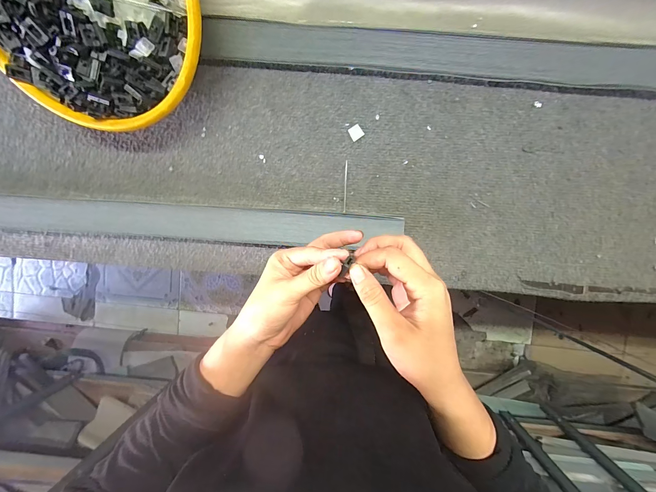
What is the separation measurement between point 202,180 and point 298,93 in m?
0.169

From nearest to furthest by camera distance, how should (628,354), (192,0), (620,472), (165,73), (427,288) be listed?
(427,288) → (192,0) → (165,73) → (620,472) → (628,354)

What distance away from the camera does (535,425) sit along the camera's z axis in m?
0.923

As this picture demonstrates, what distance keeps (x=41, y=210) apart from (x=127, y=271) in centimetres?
112.9

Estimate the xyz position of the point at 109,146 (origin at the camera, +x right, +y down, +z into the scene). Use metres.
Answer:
(-0.292, -0.133, 0.389)

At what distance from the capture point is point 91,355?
3.770ft

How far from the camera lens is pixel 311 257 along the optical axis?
0.262 metres

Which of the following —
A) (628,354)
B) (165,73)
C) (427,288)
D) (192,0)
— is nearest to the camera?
(427,288)

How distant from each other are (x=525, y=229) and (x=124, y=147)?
21.04 inches

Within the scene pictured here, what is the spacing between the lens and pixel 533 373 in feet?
3.843

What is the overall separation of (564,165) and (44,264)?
192.1 cm

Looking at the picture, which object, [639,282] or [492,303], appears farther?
[492,303]

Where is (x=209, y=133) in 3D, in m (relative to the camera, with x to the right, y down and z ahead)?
(-0.155, -0.147, 0.381)

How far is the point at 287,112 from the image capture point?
1.230 feet

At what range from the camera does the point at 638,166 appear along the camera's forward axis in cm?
35.6

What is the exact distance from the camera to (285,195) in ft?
1.265

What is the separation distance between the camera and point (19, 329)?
1249 millimetres

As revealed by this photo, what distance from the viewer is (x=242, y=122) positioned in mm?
378

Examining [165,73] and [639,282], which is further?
[639,282]

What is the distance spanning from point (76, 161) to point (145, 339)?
1047 mm

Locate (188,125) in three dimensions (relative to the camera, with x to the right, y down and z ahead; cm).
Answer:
(-18.2, -15.8, 38.2)

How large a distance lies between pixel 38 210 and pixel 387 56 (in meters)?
0.494
